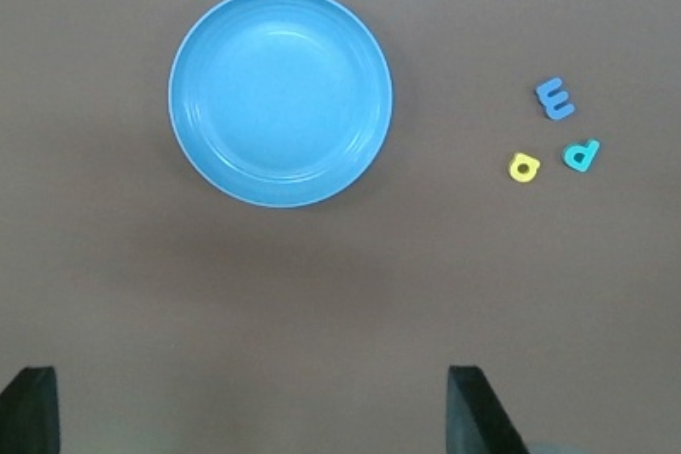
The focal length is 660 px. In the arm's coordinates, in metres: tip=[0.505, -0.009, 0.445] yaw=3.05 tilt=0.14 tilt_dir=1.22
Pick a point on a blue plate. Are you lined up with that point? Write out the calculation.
Blue plate: pixel (281, 89)
Spot straight below the gripper: (302, 90)
Error right in the picture ≈ -0.019 m
Error up in the picture ≈ 0.000 m
Picture right, in the arm's axes = (cos(yaw), sin(yaw)) = (cos(3.05), sin(3.05)) = (-0.996, 0.091)
Picture up, in the arm's axes = (-sin(yaw), cos(yaw)) = (-0.091, -0.996)
Move = error right · picture right + error up · picture up = -0.019 · (-0.996, 0.091) + 0.000 · (-0.091, -0.996) = (0.019, -0.002) m
Goal = tip + move = (0.505, -0.009) + (0.019, -0.002) = (0.524, -0.011) m
Length of the move = √(0.019² + (-0.002)²) = 0.019 m
Lined up (within 0.02 m)? 0.019 < 0.02, so yes
